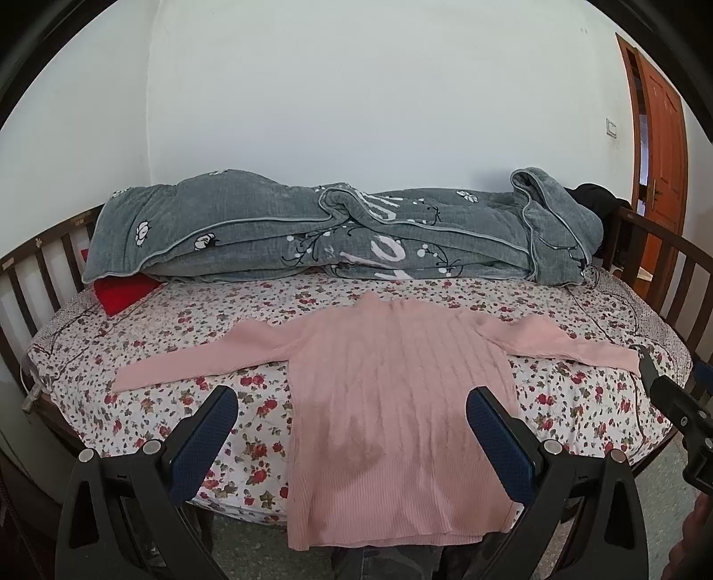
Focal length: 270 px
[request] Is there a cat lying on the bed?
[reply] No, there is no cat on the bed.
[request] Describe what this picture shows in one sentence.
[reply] A pink knitted sweater is spread out on a bed with a floral sheet, with a folded grey quilt along the back and black gripper parts in the foreground.
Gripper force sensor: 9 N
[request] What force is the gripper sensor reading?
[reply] 9 N
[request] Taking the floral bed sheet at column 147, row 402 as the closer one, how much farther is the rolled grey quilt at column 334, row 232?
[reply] 36.4cm
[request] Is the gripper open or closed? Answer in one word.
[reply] Open
